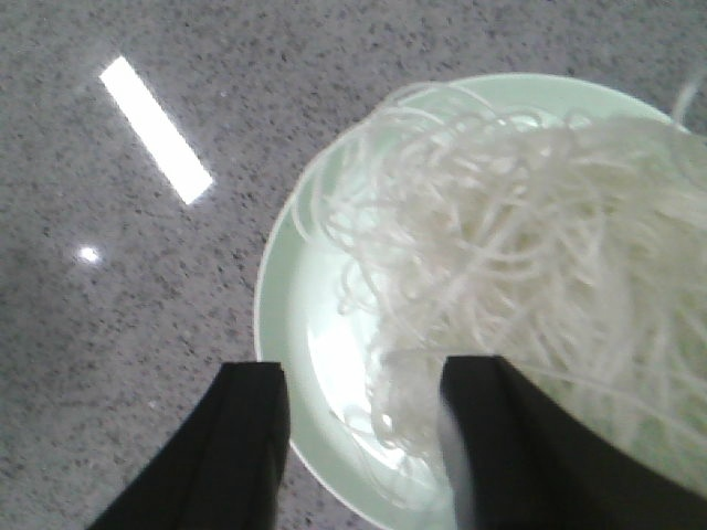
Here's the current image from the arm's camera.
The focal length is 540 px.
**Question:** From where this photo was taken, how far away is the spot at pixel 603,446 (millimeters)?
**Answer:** 76 millimetres

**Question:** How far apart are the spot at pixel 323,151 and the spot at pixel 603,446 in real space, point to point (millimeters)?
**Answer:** 207 millimetres

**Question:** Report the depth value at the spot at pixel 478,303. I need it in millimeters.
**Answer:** 161 millimetres

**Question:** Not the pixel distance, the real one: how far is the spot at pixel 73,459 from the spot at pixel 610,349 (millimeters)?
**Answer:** 240 millimetres

